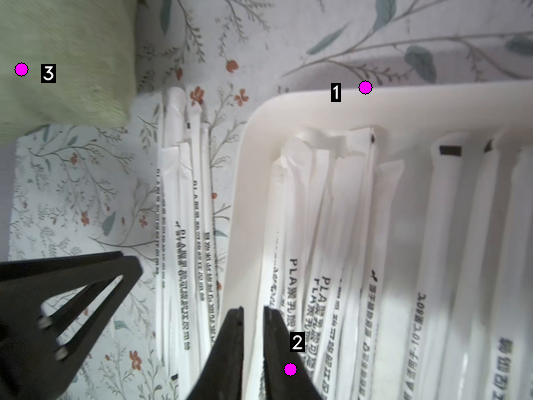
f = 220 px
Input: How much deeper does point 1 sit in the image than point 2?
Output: around 7.0 cm
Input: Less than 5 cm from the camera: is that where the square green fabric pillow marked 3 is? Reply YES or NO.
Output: NO
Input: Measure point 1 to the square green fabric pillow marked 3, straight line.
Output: around 19.8 cm
